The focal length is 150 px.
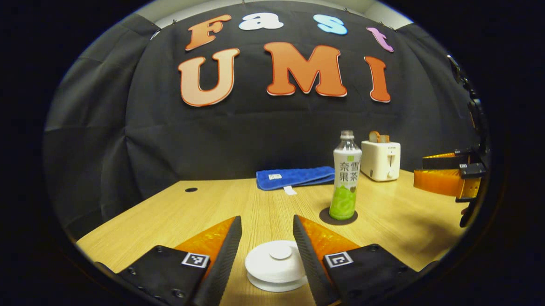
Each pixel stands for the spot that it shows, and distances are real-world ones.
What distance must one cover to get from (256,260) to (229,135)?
567mm

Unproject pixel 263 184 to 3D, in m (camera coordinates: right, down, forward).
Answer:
(-0.035, 0.140, 0.581)

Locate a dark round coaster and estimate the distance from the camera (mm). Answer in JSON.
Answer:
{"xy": [339, 221], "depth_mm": 280}

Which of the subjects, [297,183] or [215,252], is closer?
[215,252]

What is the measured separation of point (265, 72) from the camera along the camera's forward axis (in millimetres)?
563

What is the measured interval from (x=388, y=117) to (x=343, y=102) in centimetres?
29.2

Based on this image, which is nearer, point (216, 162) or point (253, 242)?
point (253, 242)

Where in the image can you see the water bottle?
(345, 176)

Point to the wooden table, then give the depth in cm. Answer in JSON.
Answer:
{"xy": [176, 218], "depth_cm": 30.2}

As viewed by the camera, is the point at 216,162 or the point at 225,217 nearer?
the point at 225,217

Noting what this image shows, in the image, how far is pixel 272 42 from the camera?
0.522m

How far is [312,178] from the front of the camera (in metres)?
0.551

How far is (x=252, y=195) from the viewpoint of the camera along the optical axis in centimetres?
50.1

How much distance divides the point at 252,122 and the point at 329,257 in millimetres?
602

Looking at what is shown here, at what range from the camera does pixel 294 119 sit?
609 mm

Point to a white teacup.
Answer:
(276, 267)

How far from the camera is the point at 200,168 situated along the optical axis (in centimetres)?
64.8

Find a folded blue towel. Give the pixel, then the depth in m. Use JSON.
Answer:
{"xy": [295, 177], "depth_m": 0.588}

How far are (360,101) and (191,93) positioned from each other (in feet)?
2.564

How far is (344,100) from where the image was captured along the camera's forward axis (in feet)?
1.869

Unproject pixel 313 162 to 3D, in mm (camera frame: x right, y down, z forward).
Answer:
(187, 49, 660)

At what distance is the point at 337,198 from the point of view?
286mm
